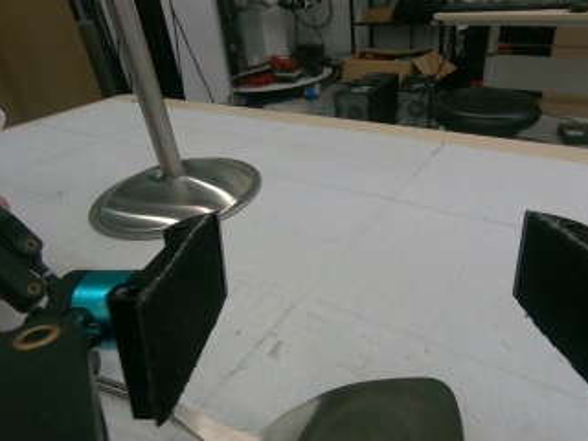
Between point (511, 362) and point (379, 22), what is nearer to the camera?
point (511, 362)

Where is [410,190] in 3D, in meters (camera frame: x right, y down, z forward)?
(0.096, -0.025, 0.322)

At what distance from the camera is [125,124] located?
0.58 m

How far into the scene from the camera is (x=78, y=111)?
686 mm

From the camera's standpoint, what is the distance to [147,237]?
30.8 centimetres

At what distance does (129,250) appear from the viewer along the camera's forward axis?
0.977 ft

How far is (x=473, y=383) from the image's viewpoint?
0.551 feet

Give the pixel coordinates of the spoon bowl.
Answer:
(372, 414)

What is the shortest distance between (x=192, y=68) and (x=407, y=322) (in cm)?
186.5

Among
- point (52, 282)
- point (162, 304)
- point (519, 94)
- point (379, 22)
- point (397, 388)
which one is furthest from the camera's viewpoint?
point (379, 22)

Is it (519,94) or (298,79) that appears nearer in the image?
(519,94)

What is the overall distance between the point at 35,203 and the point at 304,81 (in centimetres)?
277.5

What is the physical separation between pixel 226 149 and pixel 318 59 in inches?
118.92

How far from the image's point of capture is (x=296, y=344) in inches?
7.94

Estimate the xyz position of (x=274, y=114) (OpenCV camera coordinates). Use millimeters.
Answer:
(-25, -145, 553)

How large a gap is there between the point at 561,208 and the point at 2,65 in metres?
2.02

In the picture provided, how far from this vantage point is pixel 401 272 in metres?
0.24

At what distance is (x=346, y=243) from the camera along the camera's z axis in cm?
27.0
